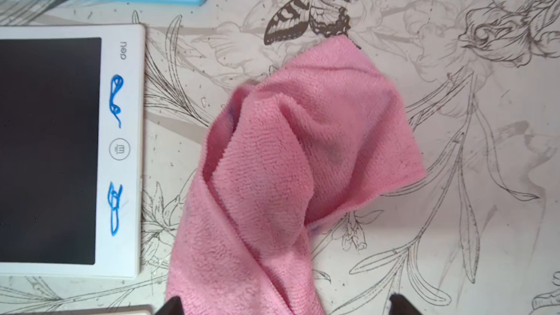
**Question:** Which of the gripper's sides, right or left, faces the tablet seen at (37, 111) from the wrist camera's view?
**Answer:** Left.

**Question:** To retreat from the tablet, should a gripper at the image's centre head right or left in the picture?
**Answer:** Right.

